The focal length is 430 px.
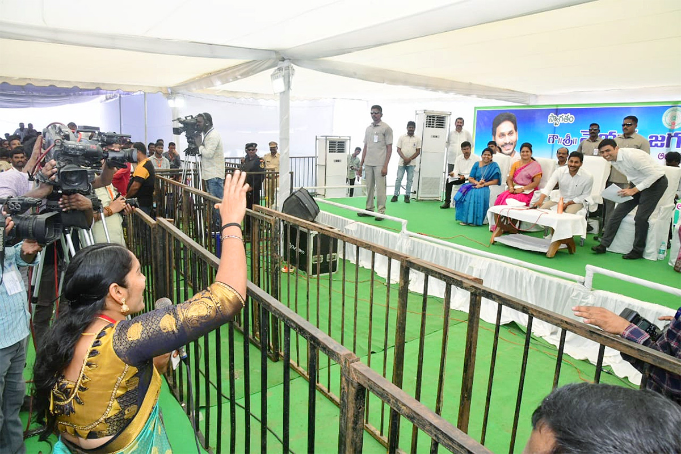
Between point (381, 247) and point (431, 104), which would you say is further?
point (431, 104)

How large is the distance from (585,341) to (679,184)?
3.92 m

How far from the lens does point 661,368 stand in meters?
1.38

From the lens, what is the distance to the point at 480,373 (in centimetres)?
344

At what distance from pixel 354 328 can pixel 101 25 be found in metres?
3.84

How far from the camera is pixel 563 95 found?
9.41 meters

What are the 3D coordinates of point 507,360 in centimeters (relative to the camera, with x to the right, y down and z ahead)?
(147, 117, 376)

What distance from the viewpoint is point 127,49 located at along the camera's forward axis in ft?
15.5

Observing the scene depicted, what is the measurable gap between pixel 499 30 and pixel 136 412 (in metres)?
4.21

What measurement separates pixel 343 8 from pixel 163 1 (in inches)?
56.0

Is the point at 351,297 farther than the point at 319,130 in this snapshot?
No

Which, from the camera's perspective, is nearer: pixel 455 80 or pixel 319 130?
pixel 455 80

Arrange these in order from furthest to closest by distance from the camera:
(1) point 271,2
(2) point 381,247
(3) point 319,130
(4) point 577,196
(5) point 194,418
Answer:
(3) point 319,130, (4) point 577,196, (1) point 271,2, (2) point 381,247, (5) point 194,418

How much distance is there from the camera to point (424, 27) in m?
3.78

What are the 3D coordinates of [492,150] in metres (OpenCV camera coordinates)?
(2.81, -1.41, 7.85)

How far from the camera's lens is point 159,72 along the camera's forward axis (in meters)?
7.43

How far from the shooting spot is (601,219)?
22.5 ft

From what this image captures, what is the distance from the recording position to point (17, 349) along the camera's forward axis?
6.64ft

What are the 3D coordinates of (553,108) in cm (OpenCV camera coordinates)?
(461, -258, 924)

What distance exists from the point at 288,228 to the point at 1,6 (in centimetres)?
289

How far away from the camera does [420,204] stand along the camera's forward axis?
362 inches

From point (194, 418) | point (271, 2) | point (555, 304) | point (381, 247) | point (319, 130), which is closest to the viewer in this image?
point (194, 418)

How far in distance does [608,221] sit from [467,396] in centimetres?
496
